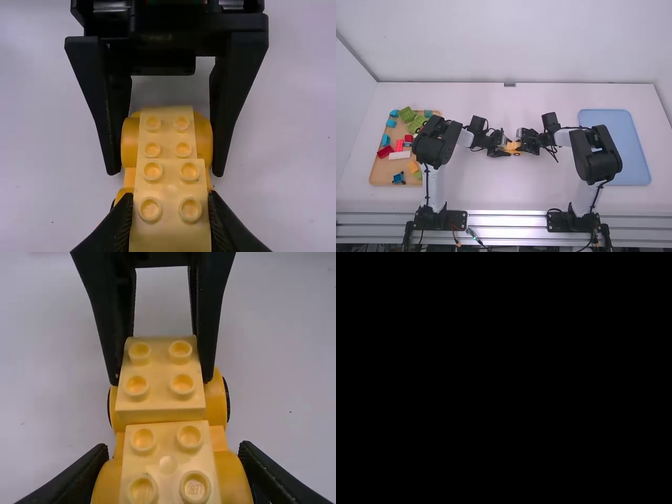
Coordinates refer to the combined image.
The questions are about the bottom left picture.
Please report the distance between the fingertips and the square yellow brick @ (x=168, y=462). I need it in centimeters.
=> Close to 2.7cm.
